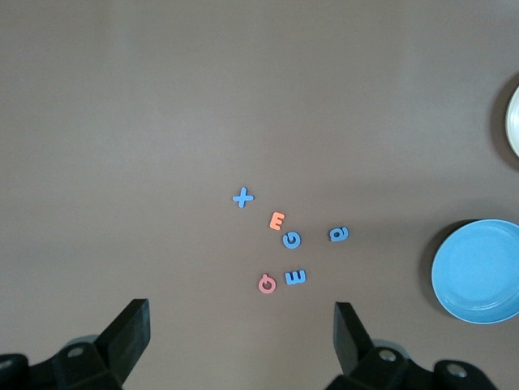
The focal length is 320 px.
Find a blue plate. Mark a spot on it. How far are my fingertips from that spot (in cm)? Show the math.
Where the fingertips would meet: pixel (242, 317), depth ≈ 16.4 cm
Blue plate: pixel (476, 262), depth ≈ 58.8 cm
Ahead = object depth − fingertip depth = 58.8 − 16.4 = 42.4 cm
Right of the fingertips ≈ 41.5 cm
Down from the fingertips ≈ 5.8 cm
Straight-line distance = √(ahead² + right² + down²) = √(42.4² + 41.5² + 5.8²) = 59.6 cm
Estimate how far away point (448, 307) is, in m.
0.585
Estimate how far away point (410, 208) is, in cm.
58.7
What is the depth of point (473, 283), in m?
0.594
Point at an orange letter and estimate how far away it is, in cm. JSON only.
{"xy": [276, 221], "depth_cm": 59.4}
